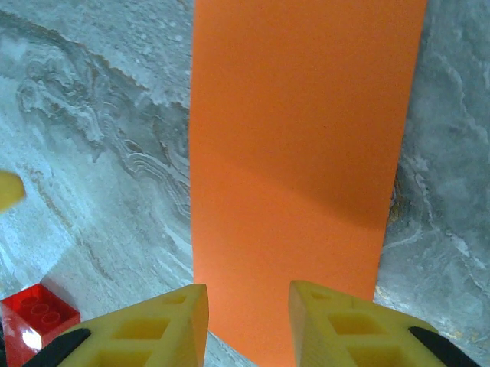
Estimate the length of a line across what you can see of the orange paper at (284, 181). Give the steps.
True size ≈ 9.9 cm
Edges: (190, 178), (392, 185)
Size in pixels = √((392 - 190)² + (185 - 178)²) = 202 px
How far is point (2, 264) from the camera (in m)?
0.316
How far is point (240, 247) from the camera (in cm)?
15.8
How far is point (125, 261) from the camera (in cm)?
20.9
